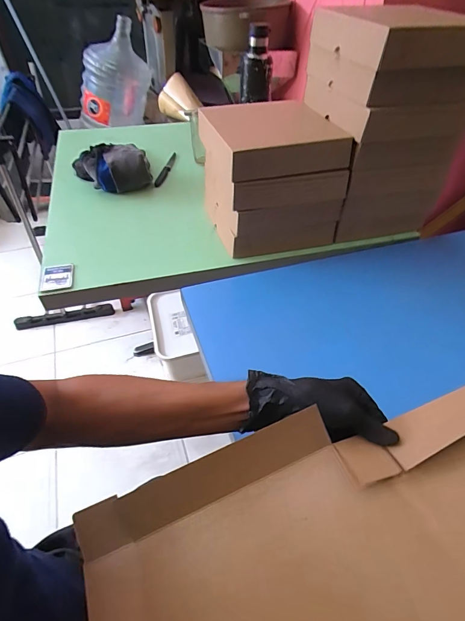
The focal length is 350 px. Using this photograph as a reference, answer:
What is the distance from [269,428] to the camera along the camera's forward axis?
1.151 feet

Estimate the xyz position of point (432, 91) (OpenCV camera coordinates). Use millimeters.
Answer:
(313, -342, 547)

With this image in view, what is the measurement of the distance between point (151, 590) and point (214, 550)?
64 mm

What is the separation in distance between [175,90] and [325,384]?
1.366m

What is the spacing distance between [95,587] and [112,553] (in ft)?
0.091

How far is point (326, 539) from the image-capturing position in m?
0.320

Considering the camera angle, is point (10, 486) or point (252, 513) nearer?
point (252, 513)

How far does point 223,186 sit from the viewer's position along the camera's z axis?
693 mm

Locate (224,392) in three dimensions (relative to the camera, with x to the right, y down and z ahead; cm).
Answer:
(-0.8, 8.8, 37.6)

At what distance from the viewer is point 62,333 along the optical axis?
1.534 meters

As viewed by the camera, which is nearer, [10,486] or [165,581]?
[165,581]

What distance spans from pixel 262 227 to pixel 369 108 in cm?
26.0

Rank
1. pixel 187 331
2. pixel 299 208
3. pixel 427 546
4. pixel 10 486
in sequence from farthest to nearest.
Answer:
pixel 187 331 → pixel 10 486 → pixel 299 208 → pixel 427 546

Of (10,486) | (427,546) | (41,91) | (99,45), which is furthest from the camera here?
(41,91)

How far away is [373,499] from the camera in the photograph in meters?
0.325

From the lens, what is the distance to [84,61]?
4.754ft

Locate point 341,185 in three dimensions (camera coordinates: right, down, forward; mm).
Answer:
(203, -232, 651)

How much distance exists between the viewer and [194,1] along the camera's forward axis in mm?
1324

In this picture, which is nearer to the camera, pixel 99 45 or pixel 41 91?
pixel 99 45

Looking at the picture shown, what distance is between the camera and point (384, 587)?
0.292 metres

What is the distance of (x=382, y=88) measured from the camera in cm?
54.6

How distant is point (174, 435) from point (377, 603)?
0.234m

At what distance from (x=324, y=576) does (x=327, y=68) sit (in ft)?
2.480
